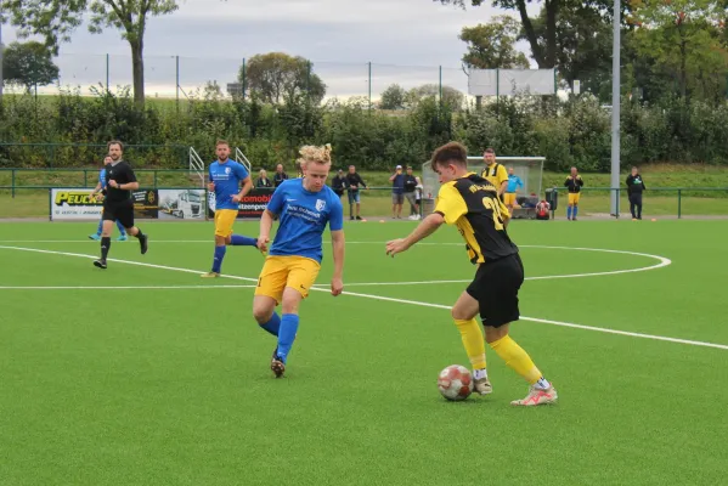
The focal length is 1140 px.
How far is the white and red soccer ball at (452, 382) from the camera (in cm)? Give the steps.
Edge pixels: (455, 364), (455, 401)
Real size ≈ 26.6 cm
Size in the image = 401 - 364 = 37 px
Distance from the camera = focal length * real size / size in the image = 1140 * 26.6 / 37 = 819.6 cm
